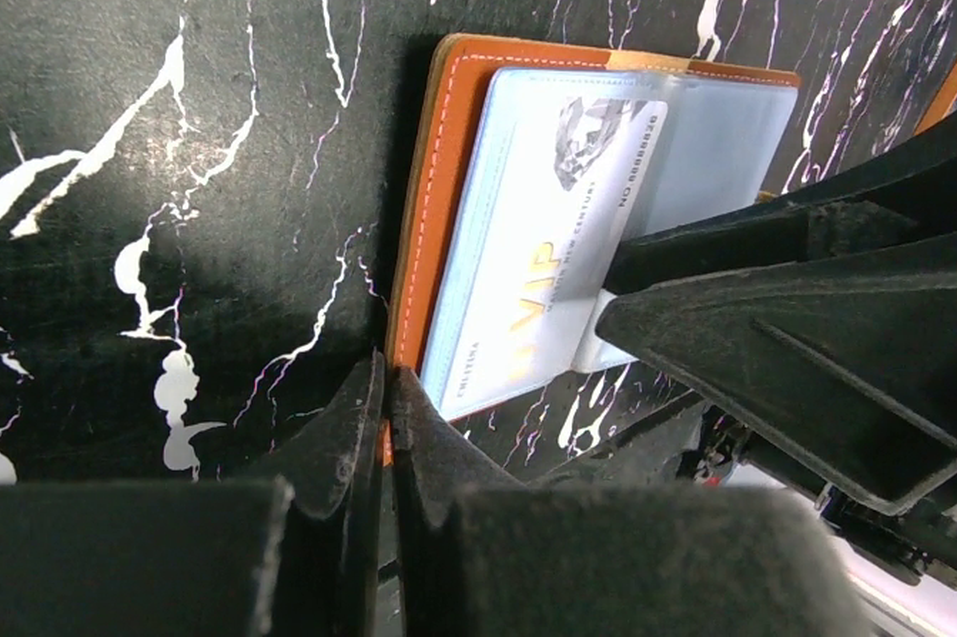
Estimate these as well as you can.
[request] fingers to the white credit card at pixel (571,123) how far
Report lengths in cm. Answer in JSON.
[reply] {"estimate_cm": 7.2}
